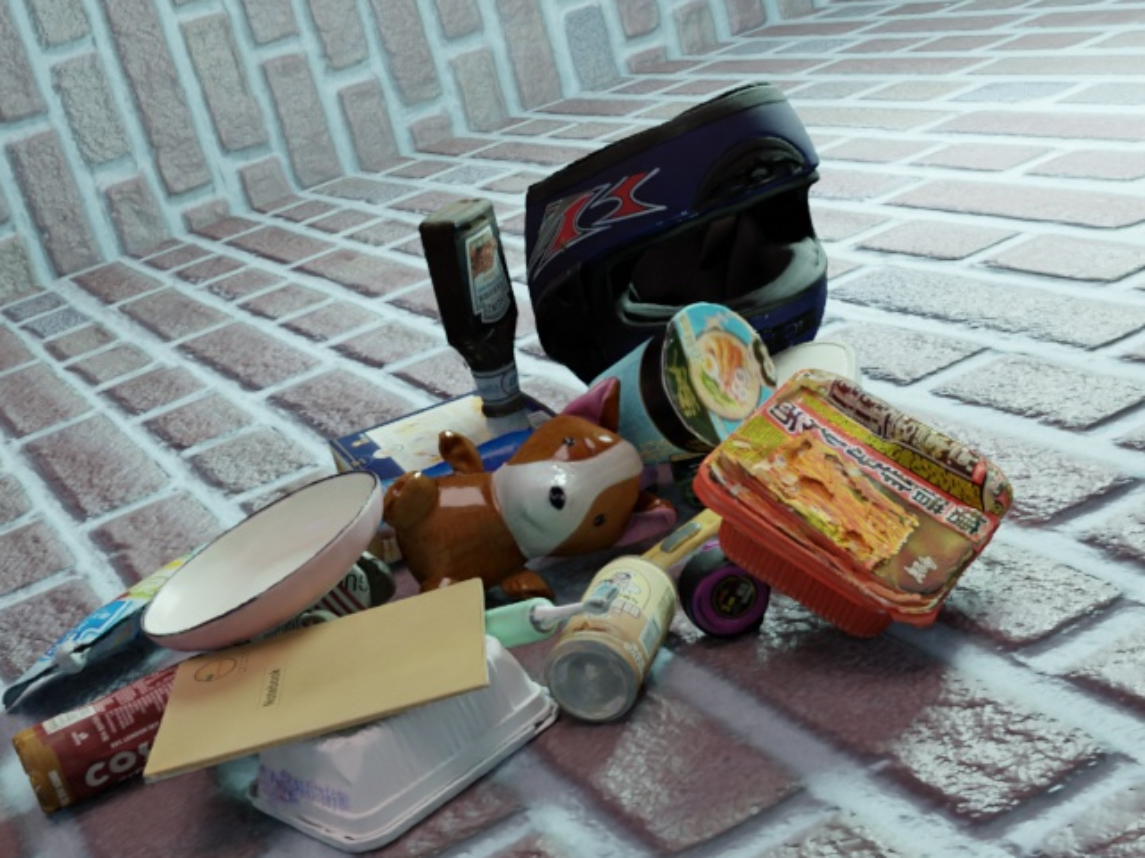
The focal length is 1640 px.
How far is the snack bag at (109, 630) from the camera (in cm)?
126.9
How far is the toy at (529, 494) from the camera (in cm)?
116.9
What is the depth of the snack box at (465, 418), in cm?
143.6
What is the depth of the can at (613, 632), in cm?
102.2
